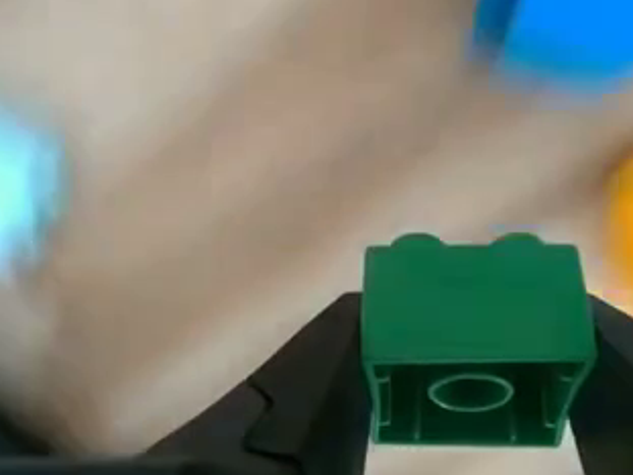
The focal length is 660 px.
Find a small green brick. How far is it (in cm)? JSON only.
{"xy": [477, 310], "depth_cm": 8.6}
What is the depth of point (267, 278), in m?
0.20
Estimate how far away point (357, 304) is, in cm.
9.7
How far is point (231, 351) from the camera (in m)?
0.21
